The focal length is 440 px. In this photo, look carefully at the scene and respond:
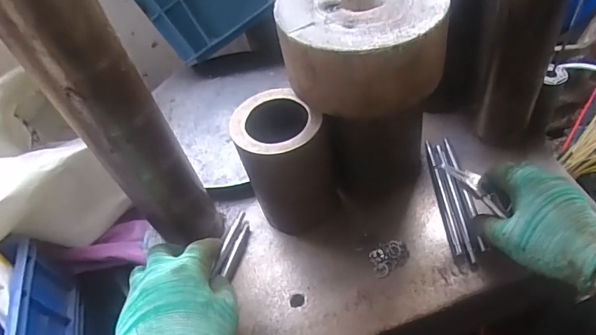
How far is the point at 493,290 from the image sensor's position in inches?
28.61

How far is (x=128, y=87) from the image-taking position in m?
0.356

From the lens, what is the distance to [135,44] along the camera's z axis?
0.955 metres

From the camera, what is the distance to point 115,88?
34.7 centimetres

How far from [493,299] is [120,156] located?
0.639 metres

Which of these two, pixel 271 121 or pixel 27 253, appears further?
pixel 27 253

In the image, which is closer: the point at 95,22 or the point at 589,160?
the point at 95,22

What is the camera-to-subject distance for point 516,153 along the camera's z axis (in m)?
0.525

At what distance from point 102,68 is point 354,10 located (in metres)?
0.196

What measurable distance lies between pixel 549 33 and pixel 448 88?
15.6 centimetres

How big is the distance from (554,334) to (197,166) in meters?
0.674

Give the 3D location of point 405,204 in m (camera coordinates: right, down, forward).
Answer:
(0.124, 0.042, 0.483)

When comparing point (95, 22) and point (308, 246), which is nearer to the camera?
point (95, 22)

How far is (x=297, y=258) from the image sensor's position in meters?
0.471

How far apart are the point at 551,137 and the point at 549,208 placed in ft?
1.243

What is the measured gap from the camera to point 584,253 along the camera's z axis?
0.324 m

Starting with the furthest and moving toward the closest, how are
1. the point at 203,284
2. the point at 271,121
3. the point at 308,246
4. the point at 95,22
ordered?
1. the point at 308,246
2. the point at 271,121
3. the point at 203,284
4. the point at 95,22

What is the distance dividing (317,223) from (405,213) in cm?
10.0

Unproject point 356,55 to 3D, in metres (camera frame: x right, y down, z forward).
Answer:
(0.046, -0.084, 0.330)

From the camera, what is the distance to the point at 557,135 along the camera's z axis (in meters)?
0.662

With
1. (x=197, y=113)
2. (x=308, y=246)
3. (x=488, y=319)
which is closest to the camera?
(x=308, y=246)

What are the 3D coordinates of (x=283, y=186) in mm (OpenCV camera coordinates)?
(-13, 22, 473)

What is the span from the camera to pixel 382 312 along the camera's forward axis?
1.347ft
